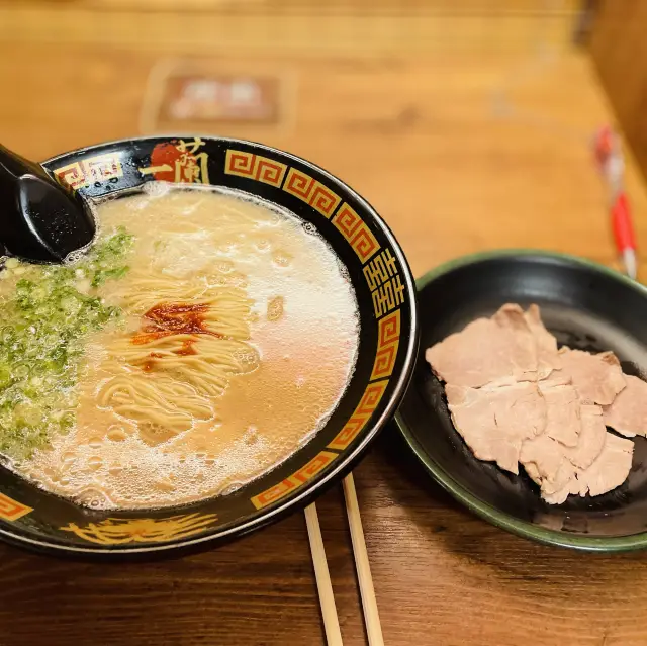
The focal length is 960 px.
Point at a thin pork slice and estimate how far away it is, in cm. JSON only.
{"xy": [486, 352], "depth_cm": 45.2}
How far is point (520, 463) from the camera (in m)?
0.414
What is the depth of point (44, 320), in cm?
41.8
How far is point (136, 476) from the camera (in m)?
0.373
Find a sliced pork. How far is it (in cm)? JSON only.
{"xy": [541, 403], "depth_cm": 42.9}
